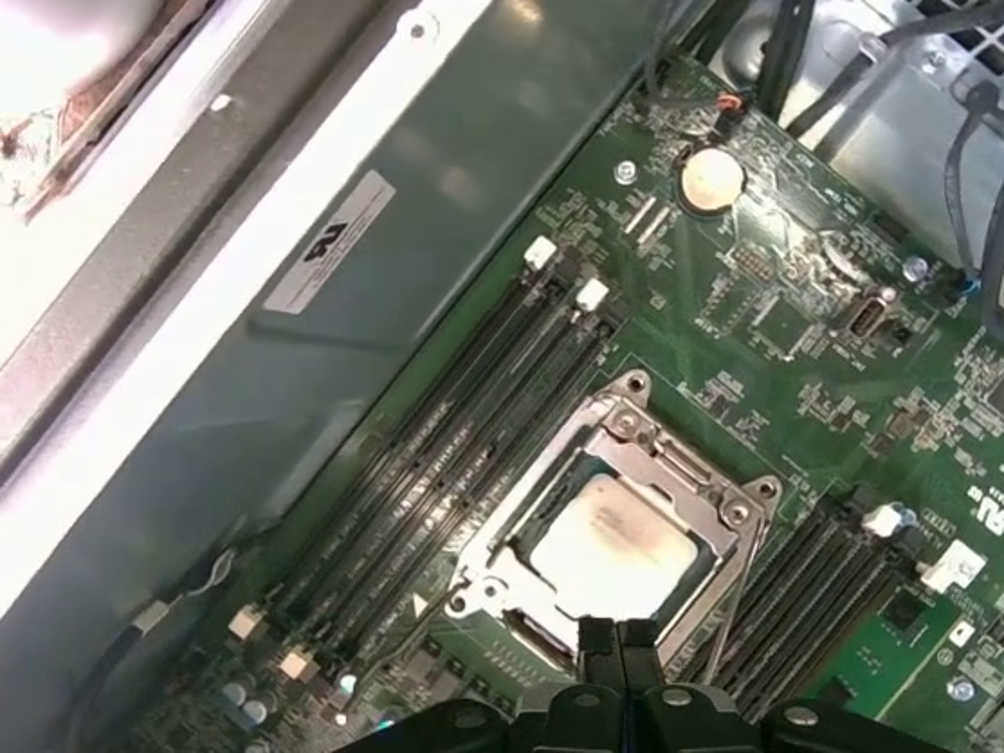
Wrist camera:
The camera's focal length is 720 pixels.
> need width of the round silvery coin battery seen at (709, 173)
0.022 m
> What's the straight distance from the long black memory sockets seen at (478, 431) over to the round silvery coin battery seen at (709, 173)?
0.112 m
> What is the depth value of the round silvery coin battery seen at (709, 173)?
0.230 m
> What's the depth of the long black memory sockets seen at (478, 431) in this frame?
0.234 m
